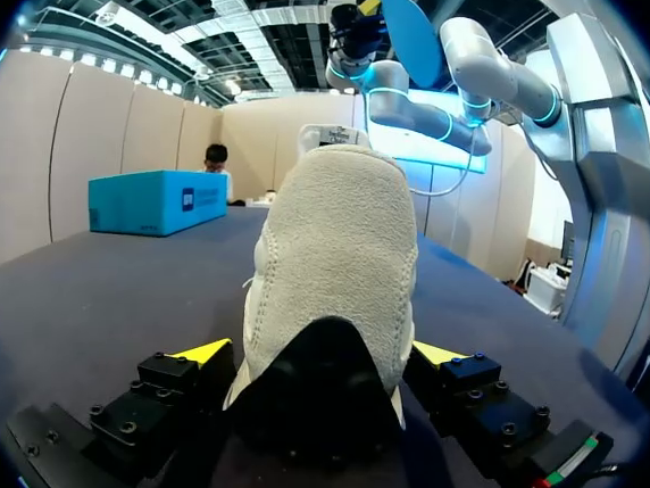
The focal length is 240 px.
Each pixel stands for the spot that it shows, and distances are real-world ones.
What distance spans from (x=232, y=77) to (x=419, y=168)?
4.972 metres

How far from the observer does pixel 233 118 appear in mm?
2405

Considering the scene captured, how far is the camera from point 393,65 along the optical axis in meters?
0.439

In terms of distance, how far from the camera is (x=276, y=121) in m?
2.325

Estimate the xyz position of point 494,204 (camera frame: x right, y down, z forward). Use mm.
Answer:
(1810, -440, 2075)

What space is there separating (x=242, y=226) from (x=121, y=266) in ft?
1.180

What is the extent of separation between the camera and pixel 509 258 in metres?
2.263

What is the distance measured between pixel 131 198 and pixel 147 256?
0.701 ft

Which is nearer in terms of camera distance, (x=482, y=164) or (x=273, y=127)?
(x=482, y=164)

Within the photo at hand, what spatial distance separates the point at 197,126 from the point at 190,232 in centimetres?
248.7

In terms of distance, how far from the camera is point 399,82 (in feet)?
1.506

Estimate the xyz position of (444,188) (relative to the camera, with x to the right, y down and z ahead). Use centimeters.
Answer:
(113.1, -53.3, 203.1)

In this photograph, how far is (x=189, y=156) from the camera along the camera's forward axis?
2281mm

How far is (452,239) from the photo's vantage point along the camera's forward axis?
2.144 metres

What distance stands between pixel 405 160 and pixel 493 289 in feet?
6.341

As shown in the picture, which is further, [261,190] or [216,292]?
[261,190]

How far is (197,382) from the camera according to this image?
0.206ft

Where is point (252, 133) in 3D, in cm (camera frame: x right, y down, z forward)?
(-79.6, -123.4, 239.7)

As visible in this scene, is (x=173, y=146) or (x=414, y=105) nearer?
(x=414, y=105)

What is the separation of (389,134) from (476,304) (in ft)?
6.313

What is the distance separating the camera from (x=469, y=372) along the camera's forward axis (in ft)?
0.197

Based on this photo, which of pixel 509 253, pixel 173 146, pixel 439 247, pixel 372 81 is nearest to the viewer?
pixel 372 81

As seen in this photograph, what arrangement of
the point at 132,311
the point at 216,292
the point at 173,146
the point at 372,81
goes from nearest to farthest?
the point at 132,311, the point at 216,292, the point at 372,81, the point at 173,146
